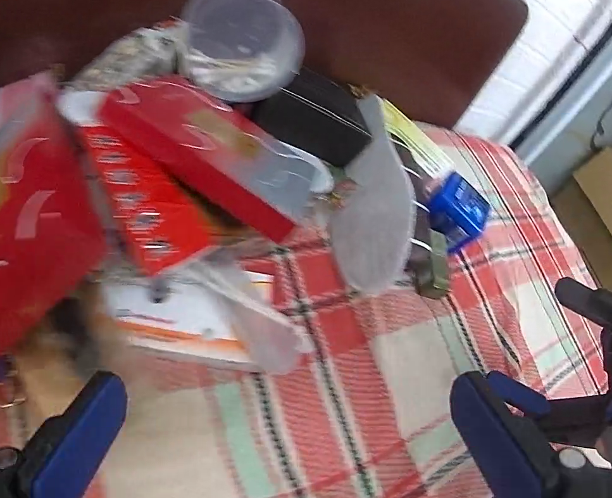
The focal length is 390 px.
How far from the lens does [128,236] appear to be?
6.68 inches

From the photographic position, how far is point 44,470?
2.23 inches

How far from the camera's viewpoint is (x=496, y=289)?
1.244 feet

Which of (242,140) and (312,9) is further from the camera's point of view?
(312,9)

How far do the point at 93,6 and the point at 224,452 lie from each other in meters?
0.353

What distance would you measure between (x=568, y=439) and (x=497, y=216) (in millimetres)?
294

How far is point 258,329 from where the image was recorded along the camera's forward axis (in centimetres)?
23.5

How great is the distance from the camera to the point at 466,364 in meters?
0.308

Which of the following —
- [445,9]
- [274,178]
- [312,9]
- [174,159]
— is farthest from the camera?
[445,9]

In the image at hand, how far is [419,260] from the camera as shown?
1.058 feet

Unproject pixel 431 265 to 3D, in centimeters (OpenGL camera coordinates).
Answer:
(10.9, -1.3, -32.4)

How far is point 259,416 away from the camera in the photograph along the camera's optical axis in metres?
0.225

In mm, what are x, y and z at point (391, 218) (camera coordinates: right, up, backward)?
(67, 24, -297)

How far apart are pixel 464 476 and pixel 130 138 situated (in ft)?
1.072

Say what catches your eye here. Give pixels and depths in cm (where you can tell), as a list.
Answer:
- blue box (459, 211): 33.1 cm
- grey insole (374, 223): 30.4 cm
- plaid blanket (263, 483): 20.0 cm
- black box (314, 116): 31.2 cm
- clear round tub (244, 40)

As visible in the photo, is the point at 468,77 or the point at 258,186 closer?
the point at 258,186

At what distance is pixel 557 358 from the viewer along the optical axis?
36.4 centimetres

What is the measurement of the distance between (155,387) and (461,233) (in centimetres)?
28.7
